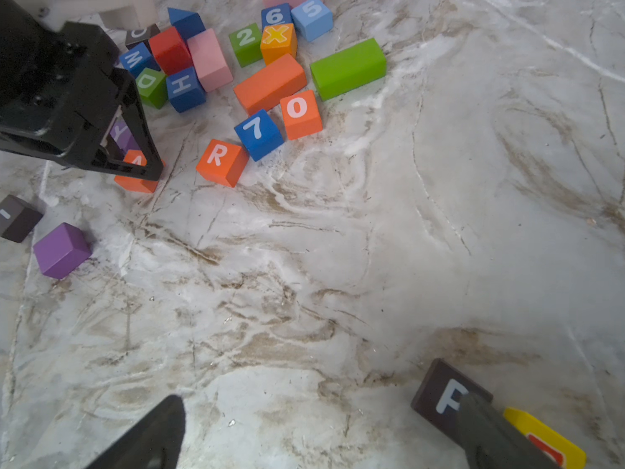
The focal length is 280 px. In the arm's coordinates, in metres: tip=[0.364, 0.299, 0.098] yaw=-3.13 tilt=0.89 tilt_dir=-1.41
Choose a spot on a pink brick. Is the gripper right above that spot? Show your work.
Pink brick: at (212, 70)
Going straight down, the gripper lands at: (347, 398)
Offset right in the picture ≈ -0.116 m
Offset up in the picture ≈ 0.252 m
Picture right, in the arm's axes = (cos(yaw), sin(yaw)) = (cos(-3.13), sin(-3.13)) = (-1.000, -0.012)
Picture up, in the arm's axes = (-sin(yaw), cos(yaw)) = (0.012, -1.000)
Move = offset right * picture right + offset up * picture up = -0.116 * (-1.000, -0.012) + 0.252 * (0.012, -1.000) = (0.119, -0.251) m
New position = tip + move = (0.364, 0.299) + (0.119, -0.251) = (0.483, 0.048) m
Length of the move = sqrt(0.119^2 + (-0.251)^2) = 0.278 m
Lined up (within 0.02 m)? 0.278 >= 0.02, so no
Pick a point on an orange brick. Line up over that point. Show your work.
Orange brick: at (299, 107)
Going straight down, the gripper lands at: (347, 398)
Offset right in the picture ≈ -0.032 m
Offset up in the picture ≈ 0.198 m
Picture right, in the arm's axes = (cos(yaw), sin(yaw)) = (cos(-3.13), sin(-3.13)) = (-1.000, -0.012)
Picture up, in the arm's axes = (-sin(yaw), cos(yaw)) = (0.012, -1.000)
Move = offset right * picture right + offset up * picture up = -0.032 * (-1.000, -0.012) + 0.198 * (0.012, -1.000) = (0.034, -0.198) m
New position = tip + move = (0.364, 0.299) + (0.034, -0.198) = (0.398, 0.101) m
Length of the move = sqrt(0.034^2 + (-0.198)^2) = 0.201 m
Lined up before the move (within 0.02 m)? 0.201 >= 0.02, so no
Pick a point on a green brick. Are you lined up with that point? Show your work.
Green brick: at (354, 67)
Going straight down, the gripper lands at: (347, 398)
Offset right in the picture ≈ 0.014 m
Offset up in the picture ≈ 0.232 m
Picture right, in the arm's axes = (cos(yaw), sin(yaw)) = (cos(-3.13), sin(-3.13)) = (-1.000, -0.012)
Picture up, in the arm's axes = (-sin(yaw), cos(yaw)) = (0.012, -1.000)
Move = offset right * picture right + offset up * picture up = 0.014 * (-1.000, -0.012) + 0.232 * (0.012, -1.000) = (-0.011, -0.232) m
New position = tip + move = (0.364, 0.299) + (-0.011, -0.232) = (0.353, 0.067) m
Length of the move = sqrt((-0.011)^2 + (-0.232)^2) = 0.232 m
Lined up (within 0.02 m)? 0.232 >= 0.02, so no
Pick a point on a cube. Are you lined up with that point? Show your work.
Cube: at (12, 220)
Going straight down, the gripper lands at: (347, 398)
Offset right in the picture ≈ -0.279 m
Offset up in the picture ≈ 0.121 m
Picture right, in the arm's axes = (cos(yaw), sin(yaw)) = (cos(-3.13), sin(-3.13)) = (-1.000, -0.012)
Picture up, in the arm's axes = (-sin(yaw), cos(yaw)) = (0.012, -1.000)
Move = offset right * picture right + offset up * picture up = -0.279 * (-1.000, -0.012) + 0.121 * (0.012, -1.000) = (0.280, -0.118) m
New position = tip + move = (0.364, 0.299) + (0.280, -0.118) = (0.644, 0.181) m
Length of the move = sqrt(0.280^2 + (-0.118)^2) = 0.304 m
Lined up (within 0.02 m)? 0.304 >= 0.02, so no
